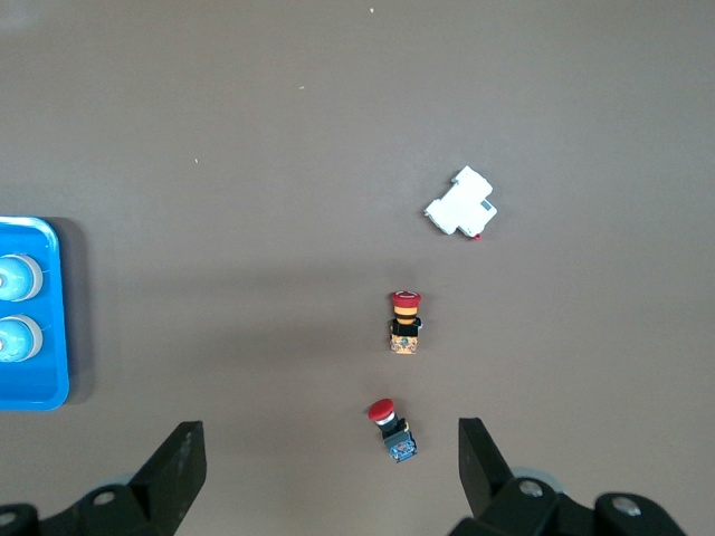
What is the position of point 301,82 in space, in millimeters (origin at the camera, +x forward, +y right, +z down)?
(548, -75, -239)

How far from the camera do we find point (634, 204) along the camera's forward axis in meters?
0.549

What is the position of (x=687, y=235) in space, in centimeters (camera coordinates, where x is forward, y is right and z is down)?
(55.1, 42.1, -4.5)

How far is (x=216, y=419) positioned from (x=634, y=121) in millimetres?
679

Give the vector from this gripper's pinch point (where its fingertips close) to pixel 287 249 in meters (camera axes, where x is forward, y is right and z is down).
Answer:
(0.411, -0.085, -0.087)

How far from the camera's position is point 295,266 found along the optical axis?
57.7cm

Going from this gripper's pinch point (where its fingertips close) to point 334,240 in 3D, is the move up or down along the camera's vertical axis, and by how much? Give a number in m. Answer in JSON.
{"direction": "up", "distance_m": 0.098}

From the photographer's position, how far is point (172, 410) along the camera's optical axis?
60.9 centimetres

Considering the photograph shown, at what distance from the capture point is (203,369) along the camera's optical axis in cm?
59.9

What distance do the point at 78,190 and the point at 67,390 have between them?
271 mm

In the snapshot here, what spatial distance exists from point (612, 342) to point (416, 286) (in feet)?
0.895

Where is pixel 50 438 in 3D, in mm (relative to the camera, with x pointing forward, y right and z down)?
(622, -449, 245)

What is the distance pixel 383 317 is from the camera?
580 mm

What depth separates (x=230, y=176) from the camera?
1.859 feet

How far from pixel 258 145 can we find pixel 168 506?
502 mm

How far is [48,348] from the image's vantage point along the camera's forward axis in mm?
603

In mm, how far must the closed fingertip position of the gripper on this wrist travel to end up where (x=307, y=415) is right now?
465

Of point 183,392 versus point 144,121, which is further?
point 183,392

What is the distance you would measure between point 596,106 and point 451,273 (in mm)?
274

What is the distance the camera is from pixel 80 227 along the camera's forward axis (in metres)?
0.582

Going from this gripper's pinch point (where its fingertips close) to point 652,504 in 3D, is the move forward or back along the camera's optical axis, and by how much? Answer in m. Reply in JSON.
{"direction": "back", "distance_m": 0.068}

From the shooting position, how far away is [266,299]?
0.584 metres

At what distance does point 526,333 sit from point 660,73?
36.2 centimetres
